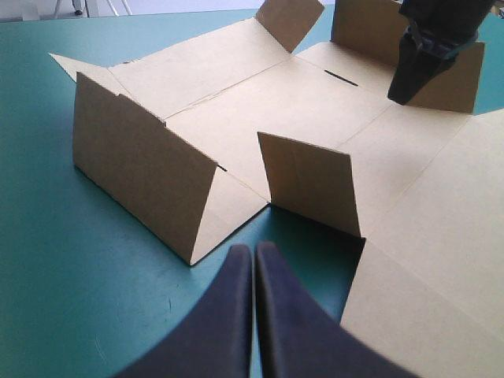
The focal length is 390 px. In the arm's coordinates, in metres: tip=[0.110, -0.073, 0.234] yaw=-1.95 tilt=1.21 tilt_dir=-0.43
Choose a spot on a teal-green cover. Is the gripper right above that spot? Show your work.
Teal-green cover: pixel (72, 268)
Spot straight below the gripper: below the picture
Offset right in the picture ≈ -0.122 m
Offset up in the picture ≈ 0.114 m
Picture right, in the arm's axes = (cos(yaw), sin(yaw)) = (cos(-1.95), sin(-1.95)) = (-0.370, -0.929)
Picture up, in the arm's axes = (-sin(yaw), cos(yaw)) = (0.929, -0.370)
Move = offset right × picture right + offset up × picture up = -0.122 × (-0.370, -0.929) + 0.114 × (0.929, -0.370) = (0.151, 0.071) m
Target = tip + move = (0.110, -0.073) + (0.151, 0.071) = (0.261, -0.002) m
Distance to move = √(0.151² + 0.071²) = 0.167 m
Lined up (within 0.02 m)? 0.167 ≥ 0.02, so no
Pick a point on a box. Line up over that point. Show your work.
Box: pixel (299, 103)
Spot straight below the gripper: below the picture
Offset right in the picture ≈ 0.091 m
Offset up in the picture ≈ 0.380 m
Picture right, in the arm's axes = (cos(yaw), sin(yaw)) = (cos(-1.95), sin(-1.95)) = (-0.370, -0.929)
Picture up, in the arm's axes = (-sin(yaw), cos(yaw)) = (0.929, -0.370)
Move = offset right × picture right + offset up × picture up = 0.091 × (-0.370, -0.929) + 0.380 × (0.929, -0.370) = (0.319, -0.225) m
Target = tip + move = (0.110, -0.073) + (0.319, -0.225) = (0.429, -0.298) m
Distance to move = √(0.319² + (-0.225)²) = 0.390 m
Lined up already (within 0.02 m)? 0.390 ≥ 0.02, so no
